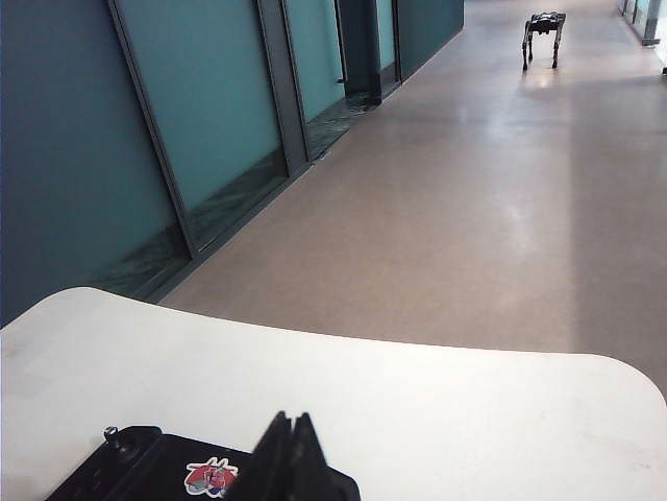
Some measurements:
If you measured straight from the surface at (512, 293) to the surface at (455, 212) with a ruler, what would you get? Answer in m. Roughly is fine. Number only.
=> 0.7
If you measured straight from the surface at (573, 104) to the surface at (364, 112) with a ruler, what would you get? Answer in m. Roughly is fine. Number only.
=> 1.6
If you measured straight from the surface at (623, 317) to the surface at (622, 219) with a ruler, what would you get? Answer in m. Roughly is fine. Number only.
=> 0.7
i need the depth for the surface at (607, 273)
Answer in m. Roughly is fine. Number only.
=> 1.8
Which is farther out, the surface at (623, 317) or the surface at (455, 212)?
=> surface at (455, 212)
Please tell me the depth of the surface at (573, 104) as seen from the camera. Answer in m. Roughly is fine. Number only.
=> 3.5
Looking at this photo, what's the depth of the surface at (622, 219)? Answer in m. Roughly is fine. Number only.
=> 2.1
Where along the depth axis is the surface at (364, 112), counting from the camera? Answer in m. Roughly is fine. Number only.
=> 4.0
